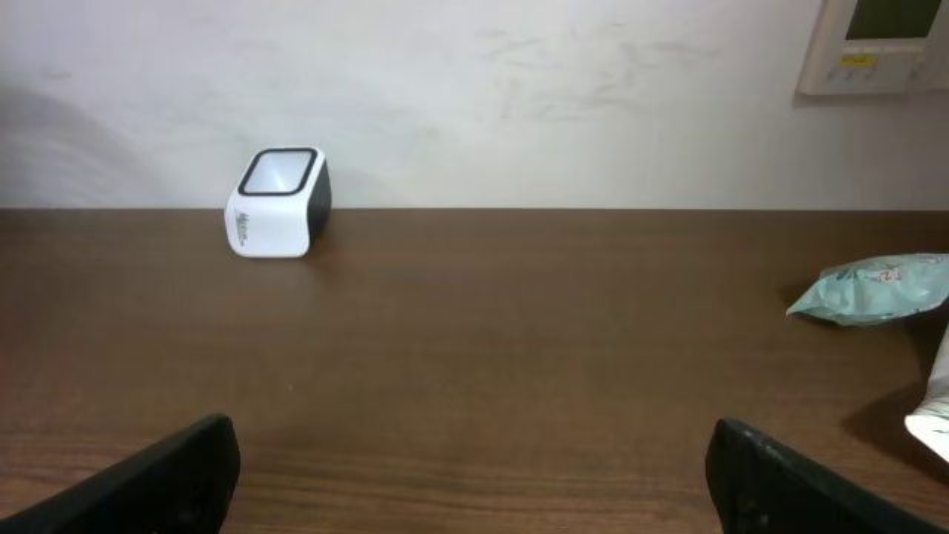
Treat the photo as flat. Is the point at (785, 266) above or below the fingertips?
Above
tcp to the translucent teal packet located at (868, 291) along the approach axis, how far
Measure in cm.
26.5 cm
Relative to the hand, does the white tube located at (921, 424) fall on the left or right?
Right
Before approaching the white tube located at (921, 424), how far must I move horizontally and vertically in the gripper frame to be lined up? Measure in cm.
Right: 25.6 cm / down: 12.4 cm
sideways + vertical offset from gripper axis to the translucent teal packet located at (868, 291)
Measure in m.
Right: 0.313 m / down: 0.104 m
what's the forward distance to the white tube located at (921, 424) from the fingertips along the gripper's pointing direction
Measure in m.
0.140 m
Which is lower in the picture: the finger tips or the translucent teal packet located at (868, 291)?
The finger tips
